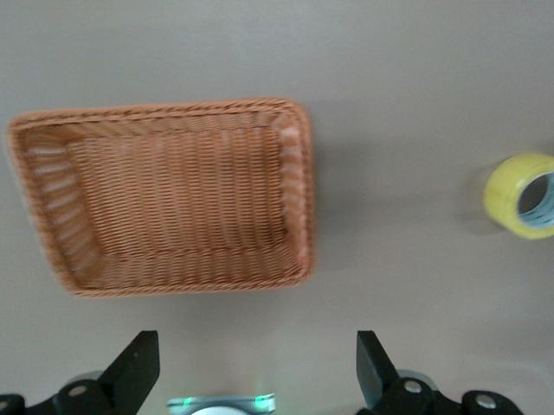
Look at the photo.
What's the distance to the brown basket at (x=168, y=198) from the camera position?
(A) 214 millimeters (B) 459 millimeters
B

is the tape roll at (x=520, y=170) on the gripper's right side
(A) Yes (B) No
A

The brown basket sideways from the fingers: how far?
(A) left: 143 millimeters (B) right: 143 millimeters
A

How much more forward travel do the fingers need to be level with the tape roll at (x=520, y=170)?
(A) 132 millimeters (B) 277 millimeters (C) 1206 millimeters (D) 578 millimeters
B

